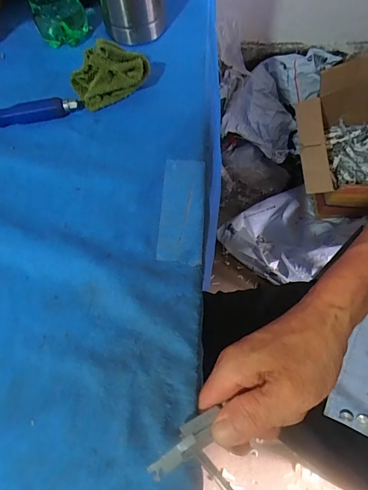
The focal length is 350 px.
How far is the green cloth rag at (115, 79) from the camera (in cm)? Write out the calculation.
Opposite edges: (125, 49), (89, 110)
Actual size ≈ 7.7 cm
Apparent size = √((125 - 89)² + (110 - 49)²) = 71 px
Depth = focal length × actual size / apparent size = 350 × 7.7 / 71 = 38.0 cm
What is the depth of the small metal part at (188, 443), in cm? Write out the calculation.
Opposite edges: (147, 468), (216, 415)
Actual size ≈ 6.0 cm
Apparent size = √((216 - 147)² + (468 - 415)²) = 87 px
Depth = focal length × actual size / apparent size = 350 × 6.0 / 87 = 24.1 cm
